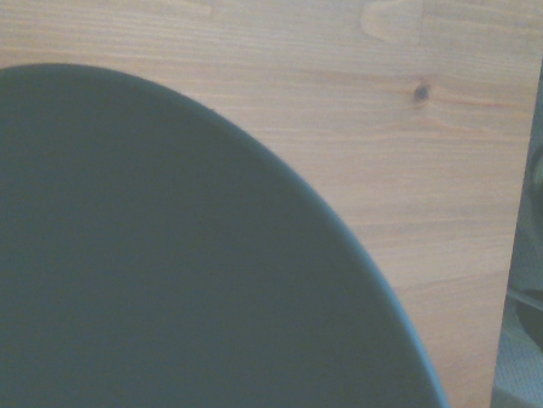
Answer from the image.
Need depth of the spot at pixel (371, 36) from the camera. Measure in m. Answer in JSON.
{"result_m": 0.389}
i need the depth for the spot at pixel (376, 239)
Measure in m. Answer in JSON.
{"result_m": 0.422}
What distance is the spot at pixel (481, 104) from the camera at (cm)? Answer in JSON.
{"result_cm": 45.0}
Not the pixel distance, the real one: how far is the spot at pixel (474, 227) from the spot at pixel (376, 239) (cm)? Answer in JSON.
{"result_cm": 8.6}
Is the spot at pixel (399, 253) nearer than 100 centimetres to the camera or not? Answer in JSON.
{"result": true}
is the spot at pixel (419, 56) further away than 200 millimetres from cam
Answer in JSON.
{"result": true}
